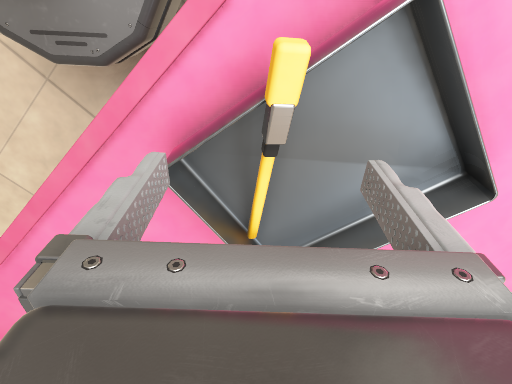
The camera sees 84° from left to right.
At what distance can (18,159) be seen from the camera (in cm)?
123.1

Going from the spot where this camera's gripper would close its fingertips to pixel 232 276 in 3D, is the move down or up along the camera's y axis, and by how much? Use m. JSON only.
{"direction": "down", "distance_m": 0.032}

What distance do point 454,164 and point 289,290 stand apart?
0.384m

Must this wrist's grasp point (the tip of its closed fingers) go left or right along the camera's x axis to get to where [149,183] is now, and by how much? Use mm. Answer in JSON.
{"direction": "left", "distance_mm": 55}

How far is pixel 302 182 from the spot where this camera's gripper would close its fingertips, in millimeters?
222

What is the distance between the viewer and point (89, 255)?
0.073 metres

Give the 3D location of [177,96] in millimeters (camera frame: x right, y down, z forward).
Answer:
(-89, -108, 325)

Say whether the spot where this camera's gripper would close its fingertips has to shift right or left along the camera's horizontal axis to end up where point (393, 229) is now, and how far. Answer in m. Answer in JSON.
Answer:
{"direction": "right", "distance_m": 0.055}

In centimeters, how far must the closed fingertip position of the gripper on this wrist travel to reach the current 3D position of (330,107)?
19.7

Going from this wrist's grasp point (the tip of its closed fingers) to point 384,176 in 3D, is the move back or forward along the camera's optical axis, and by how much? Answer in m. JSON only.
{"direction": "back", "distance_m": 0.021}

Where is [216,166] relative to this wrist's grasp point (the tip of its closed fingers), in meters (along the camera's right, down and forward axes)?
(-0.057, -0.021, 0.205)

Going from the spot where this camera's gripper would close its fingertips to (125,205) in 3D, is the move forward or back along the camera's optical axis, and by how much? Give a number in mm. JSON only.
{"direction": "back", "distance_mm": 50}

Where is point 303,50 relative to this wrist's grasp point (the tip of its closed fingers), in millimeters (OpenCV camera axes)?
(30, -95, 53)

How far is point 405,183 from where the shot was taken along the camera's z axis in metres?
0.376

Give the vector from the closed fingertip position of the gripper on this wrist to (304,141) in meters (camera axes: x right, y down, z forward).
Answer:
(0.053, -0.050, 0.183)

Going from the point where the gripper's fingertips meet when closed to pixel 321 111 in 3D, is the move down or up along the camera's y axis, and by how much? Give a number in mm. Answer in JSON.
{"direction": "up", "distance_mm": 80}

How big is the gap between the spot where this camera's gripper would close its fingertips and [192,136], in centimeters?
19.9

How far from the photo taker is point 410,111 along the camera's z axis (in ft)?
1.062

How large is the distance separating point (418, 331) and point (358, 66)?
0.981 feet

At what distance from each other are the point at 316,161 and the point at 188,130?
0.163m
